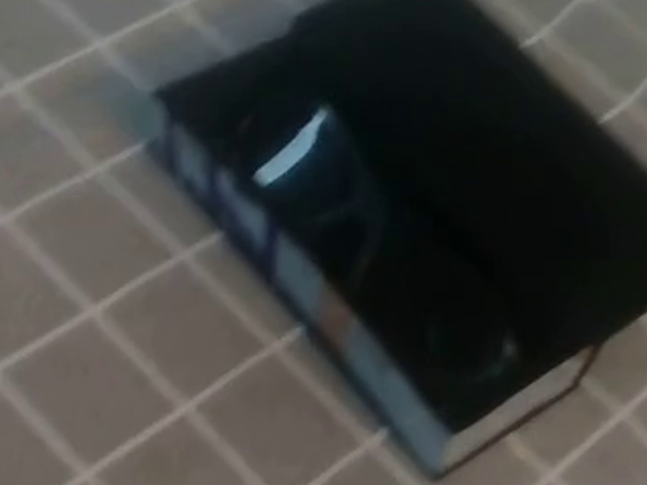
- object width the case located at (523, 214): 165 mm
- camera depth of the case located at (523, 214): 414 mm
